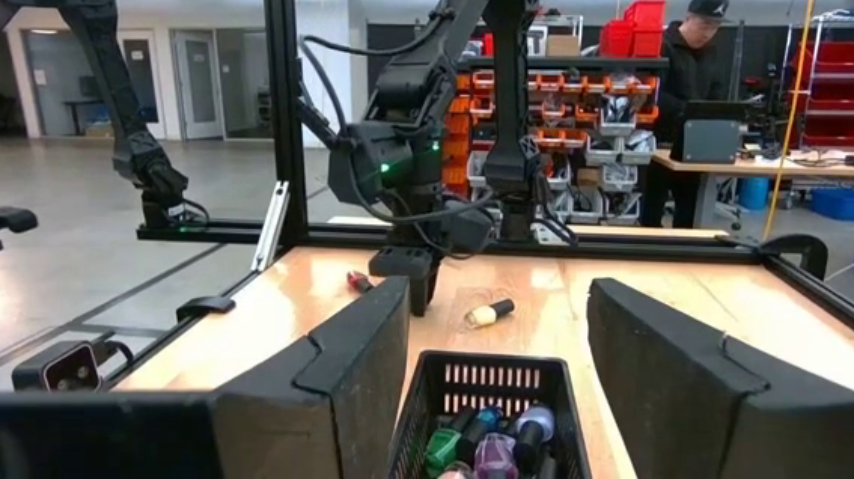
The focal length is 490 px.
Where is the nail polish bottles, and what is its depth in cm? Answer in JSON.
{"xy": [484, 442], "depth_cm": 33.8}
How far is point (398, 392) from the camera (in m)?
0.094
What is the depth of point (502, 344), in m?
0.507
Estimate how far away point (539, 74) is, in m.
2.153
